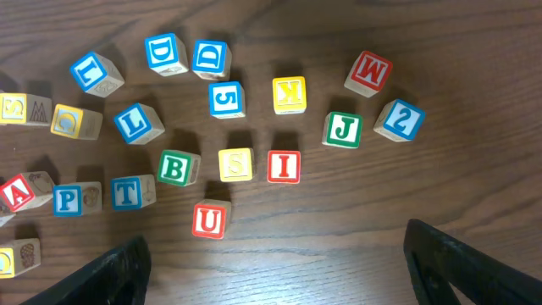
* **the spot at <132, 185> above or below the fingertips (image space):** above
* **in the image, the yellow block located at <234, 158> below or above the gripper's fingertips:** above
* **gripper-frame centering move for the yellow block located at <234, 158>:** 3.3cm left, 4.2cm down
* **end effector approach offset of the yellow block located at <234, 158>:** 16.0cm
